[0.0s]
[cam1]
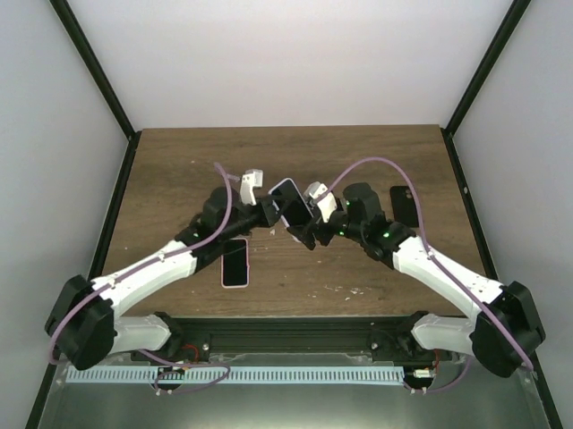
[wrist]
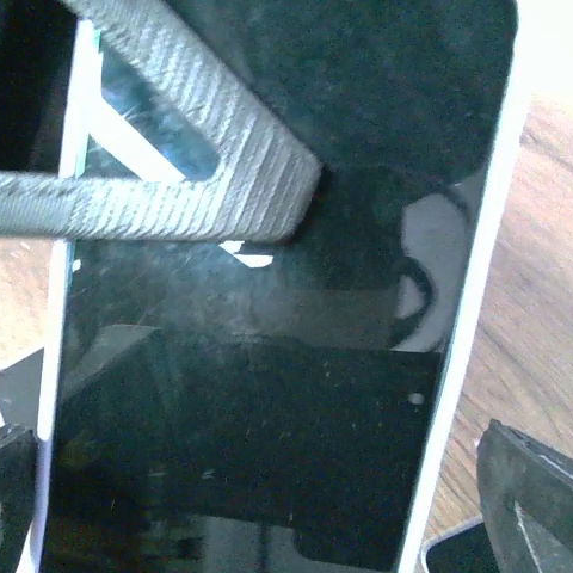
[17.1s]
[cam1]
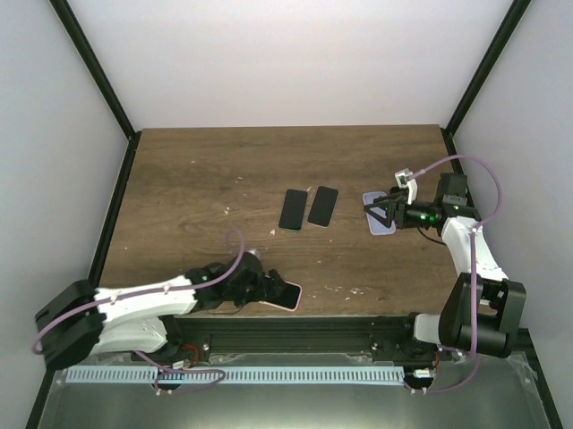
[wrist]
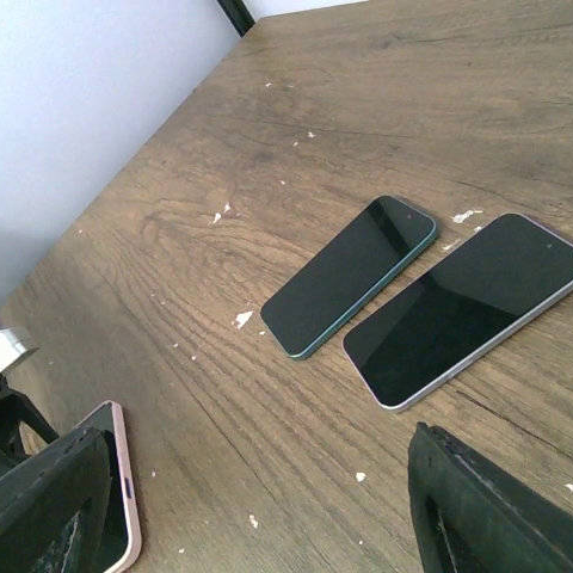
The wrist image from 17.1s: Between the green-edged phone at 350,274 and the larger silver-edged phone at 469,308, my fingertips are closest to the larger silver-edged phone.
